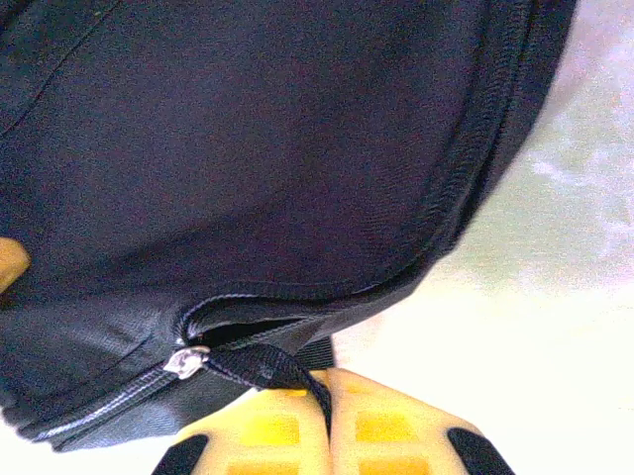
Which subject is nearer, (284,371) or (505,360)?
(284,371)

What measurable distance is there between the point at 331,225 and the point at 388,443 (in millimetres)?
105

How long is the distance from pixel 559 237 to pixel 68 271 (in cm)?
21.1

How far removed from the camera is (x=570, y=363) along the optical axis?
150mm

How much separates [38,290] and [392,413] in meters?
0.168

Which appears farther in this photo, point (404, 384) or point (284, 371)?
point (404, 384)

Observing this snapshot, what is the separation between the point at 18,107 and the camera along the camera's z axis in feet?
0.698

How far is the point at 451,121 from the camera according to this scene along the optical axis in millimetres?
153

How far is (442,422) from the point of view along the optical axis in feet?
0.214

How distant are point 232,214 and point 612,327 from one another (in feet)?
0.522

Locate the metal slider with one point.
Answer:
(187, 361)

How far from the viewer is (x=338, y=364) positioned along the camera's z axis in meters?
0.181

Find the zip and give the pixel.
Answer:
(248, 316)

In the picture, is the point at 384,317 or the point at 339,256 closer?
the point at 339,256

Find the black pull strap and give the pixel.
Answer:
(260, 368)

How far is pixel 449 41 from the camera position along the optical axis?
159 millimetres

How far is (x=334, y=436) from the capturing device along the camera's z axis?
0.204ft

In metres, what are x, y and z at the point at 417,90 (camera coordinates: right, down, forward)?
(0.041, -0.062, 0.161)

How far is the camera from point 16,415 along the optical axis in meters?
0.160

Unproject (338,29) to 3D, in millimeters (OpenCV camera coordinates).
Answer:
(8, -94, 172)
